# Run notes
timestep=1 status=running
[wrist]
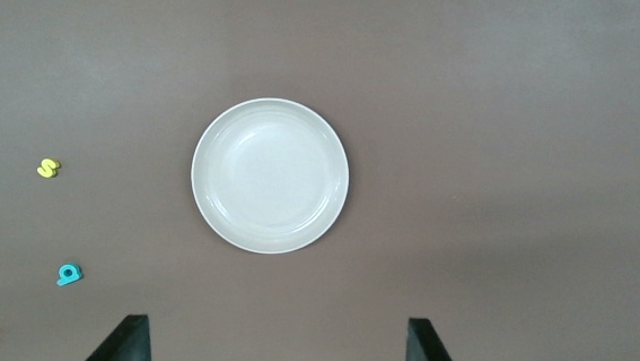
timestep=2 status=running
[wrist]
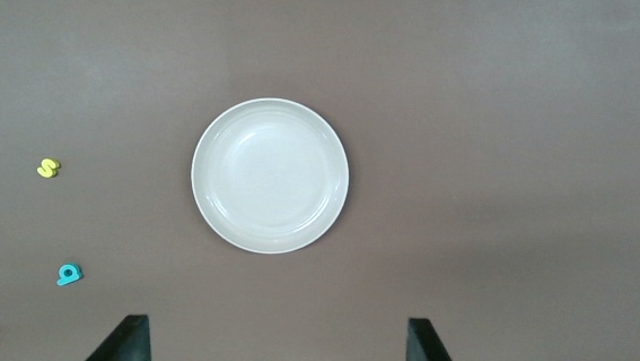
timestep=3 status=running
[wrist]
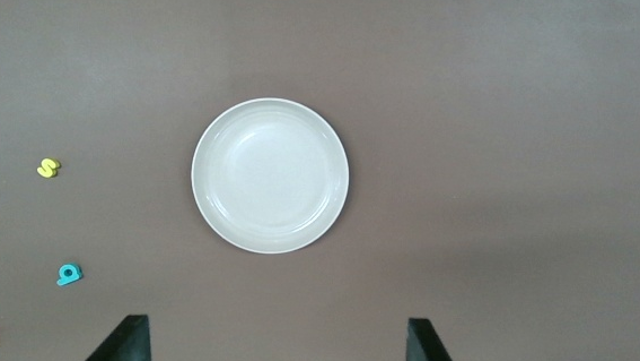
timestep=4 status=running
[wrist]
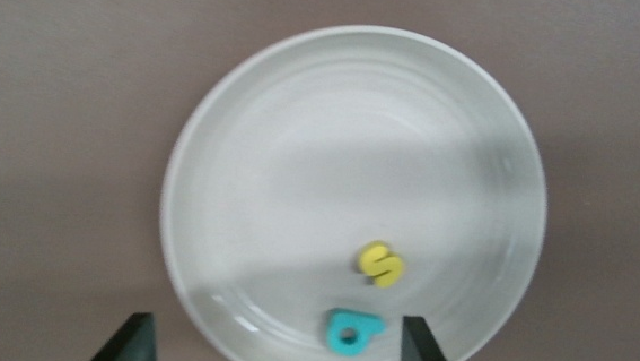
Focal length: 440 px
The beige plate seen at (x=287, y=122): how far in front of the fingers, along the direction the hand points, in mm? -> 76 millimeters
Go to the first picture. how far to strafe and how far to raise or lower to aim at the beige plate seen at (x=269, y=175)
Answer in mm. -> left: 40 millimeters and up: 2 millimeters
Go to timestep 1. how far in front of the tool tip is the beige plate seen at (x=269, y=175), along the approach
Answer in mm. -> 411 millimeters
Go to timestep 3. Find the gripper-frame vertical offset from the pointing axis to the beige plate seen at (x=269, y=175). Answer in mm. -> up: 2 millimeters
